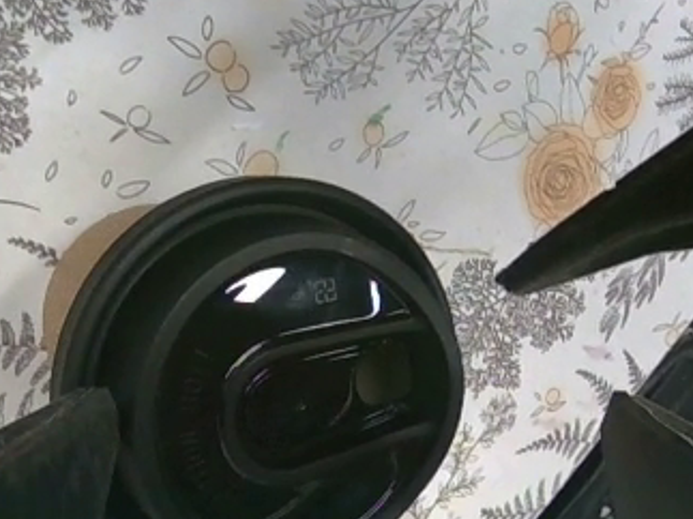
pixel 511,339 depth estimate: 33.3 cm
pixel 170,376-to-pixel 649,134 depth gap: 20.5 cm
pixel 518,460–pixel 310,487 distance: 20.1 cm
pixel 565,515 distance from lens: 36.8 cm
pixel 310,487 camera range: 16.4 cm
distance camera to pixel 565,11: 32.2 cm
